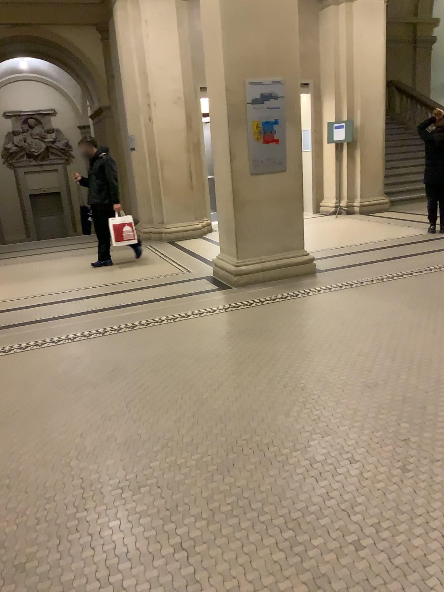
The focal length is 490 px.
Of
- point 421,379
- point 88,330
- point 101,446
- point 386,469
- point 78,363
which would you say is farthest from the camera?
point 88,330

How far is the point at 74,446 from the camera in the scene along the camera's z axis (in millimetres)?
2518

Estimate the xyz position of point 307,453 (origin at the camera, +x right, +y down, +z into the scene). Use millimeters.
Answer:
(408, 773, 2312)

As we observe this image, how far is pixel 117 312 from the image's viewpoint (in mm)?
4719

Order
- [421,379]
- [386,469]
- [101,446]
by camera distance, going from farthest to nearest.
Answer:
[421,379] → [101,446] → [386,469]

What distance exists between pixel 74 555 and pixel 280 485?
2.82 ft

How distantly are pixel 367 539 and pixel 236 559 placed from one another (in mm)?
485

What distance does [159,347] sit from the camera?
378cm

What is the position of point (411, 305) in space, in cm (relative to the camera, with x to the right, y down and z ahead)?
(162, 13, 418)

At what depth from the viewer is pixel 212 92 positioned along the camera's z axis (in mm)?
4883

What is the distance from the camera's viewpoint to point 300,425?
8.34 ft

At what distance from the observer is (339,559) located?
170cm

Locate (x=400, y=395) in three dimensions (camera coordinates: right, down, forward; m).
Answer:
(1.00, 0.59, 2.74)

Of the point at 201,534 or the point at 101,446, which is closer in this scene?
the point at 201,534

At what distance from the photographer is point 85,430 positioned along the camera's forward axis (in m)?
2.66

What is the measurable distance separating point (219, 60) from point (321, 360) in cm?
320

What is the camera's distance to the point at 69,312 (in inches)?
189

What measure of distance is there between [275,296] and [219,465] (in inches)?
105

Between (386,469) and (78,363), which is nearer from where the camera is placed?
(386,469)

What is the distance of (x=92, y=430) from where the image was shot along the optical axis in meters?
2.66

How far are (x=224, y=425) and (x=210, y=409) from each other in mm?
195

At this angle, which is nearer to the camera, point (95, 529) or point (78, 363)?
point (95, 529)

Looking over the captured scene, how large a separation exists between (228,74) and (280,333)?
108 inches
